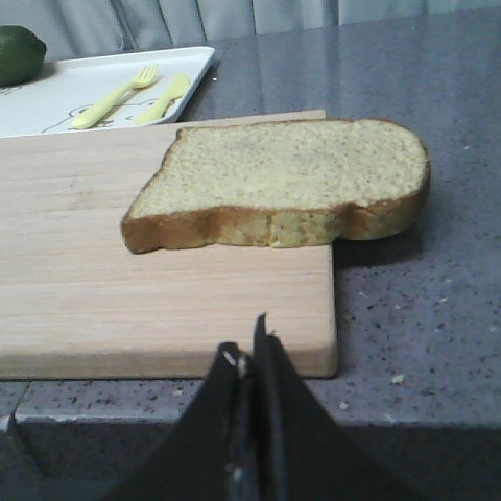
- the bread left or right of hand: right
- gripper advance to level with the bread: 147 millimetres
